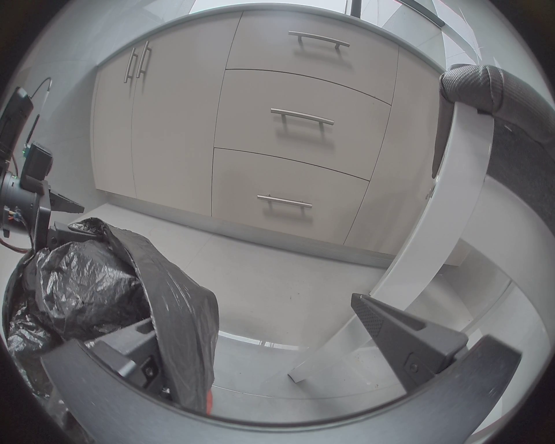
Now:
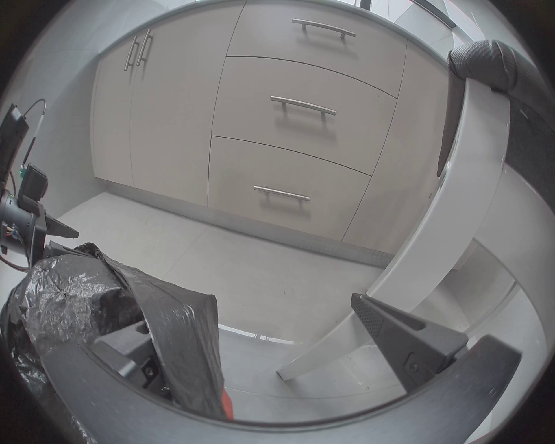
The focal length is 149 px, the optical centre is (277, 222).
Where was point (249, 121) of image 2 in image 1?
[251, 133]
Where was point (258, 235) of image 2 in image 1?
[262, 242]
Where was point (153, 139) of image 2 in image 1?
[156, 151]
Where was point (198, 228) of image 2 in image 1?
[202, 238]
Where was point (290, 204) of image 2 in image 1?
[292, 211]
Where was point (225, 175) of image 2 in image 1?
[228, 185]
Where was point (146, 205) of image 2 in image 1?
[150, 216]
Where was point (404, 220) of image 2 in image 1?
[403, 222]
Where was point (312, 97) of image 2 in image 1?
[310, 108]
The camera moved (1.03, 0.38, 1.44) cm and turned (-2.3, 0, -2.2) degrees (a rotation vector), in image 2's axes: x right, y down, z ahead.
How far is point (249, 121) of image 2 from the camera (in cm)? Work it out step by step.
In image 1: (251, 133)
Lens distortion: too large to triangulate
Depth ≈ 33.0 cm
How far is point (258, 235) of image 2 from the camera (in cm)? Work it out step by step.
In image 1: (262, 242)
Lens distortion: small
Without the rotation = (262, 242) rotated by (2.3, 0, 2.2) degrees = (261, 235)
Parallax in x = 261 - 258 = 3 px, too small to triangulate
Depth ≈ 57.5 cm
